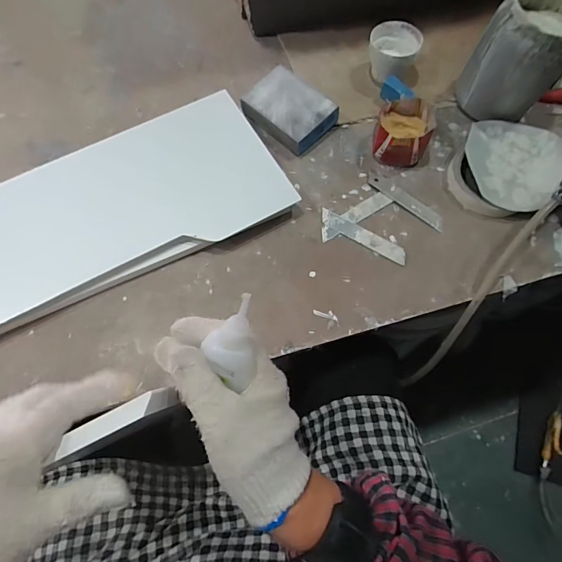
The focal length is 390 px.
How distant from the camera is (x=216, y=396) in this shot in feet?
0.79

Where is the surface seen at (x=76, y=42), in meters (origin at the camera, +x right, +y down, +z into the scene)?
(-0.279, -0.326, 0.517)

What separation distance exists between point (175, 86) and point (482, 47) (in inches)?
14.48

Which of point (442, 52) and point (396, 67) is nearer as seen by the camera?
point (396, 67)

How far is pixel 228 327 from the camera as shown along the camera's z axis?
0.777 ft

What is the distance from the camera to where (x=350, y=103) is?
18.80 inches

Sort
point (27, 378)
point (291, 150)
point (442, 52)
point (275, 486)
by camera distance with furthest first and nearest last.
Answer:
point (442, 52) > point (291, 150) > point (27, 378) > point (275, 486)

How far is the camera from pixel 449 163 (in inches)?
17.28

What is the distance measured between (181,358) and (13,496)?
11.2cm

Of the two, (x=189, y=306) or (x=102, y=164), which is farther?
(x=102, y=164)

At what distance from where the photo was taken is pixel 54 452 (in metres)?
0.24

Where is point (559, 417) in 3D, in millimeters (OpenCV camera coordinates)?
(779, 381, 1089)

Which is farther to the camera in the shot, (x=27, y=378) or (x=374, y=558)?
(x=27, y=378)

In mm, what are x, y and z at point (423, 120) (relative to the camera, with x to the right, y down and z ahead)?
(162, -182, 431)

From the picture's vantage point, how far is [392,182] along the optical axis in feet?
1.43

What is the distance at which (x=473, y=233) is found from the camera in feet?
1.36

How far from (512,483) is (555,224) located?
3.178 feet

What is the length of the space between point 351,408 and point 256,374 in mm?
199

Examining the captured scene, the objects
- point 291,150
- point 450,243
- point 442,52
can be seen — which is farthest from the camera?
point 442,52

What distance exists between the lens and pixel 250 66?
50.7 centimetres

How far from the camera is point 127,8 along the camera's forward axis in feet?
1.78

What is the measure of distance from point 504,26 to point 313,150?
0.22m

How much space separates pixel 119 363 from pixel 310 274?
20.6 cm
